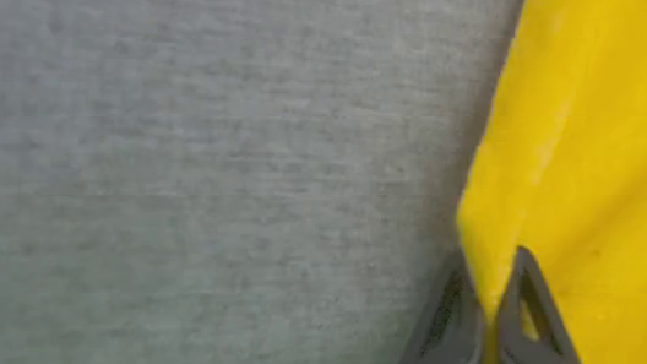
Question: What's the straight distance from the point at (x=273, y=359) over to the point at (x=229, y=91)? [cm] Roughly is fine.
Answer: 4 cm

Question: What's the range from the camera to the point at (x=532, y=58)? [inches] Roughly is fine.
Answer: 4 in

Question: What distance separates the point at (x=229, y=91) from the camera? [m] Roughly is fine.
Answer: 0.10 m

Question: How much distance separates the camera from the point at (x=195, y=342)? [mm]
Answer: 87 mm

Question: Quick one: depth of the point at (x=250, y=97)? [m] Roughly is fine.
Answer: 0.10 m

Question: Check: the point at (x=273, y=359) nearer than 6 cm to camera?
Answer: no

